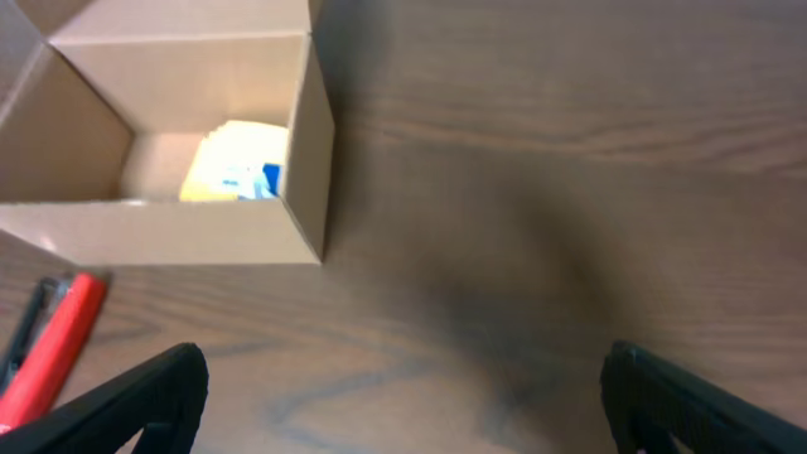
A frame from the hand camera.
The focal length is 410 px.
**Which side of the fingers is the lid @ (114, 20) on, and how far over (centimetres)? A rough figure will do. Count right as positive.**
-21

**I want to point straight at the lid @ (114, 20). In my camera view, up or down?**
up

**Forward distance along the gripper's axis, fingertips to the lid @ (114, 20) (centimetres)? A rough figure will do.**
26

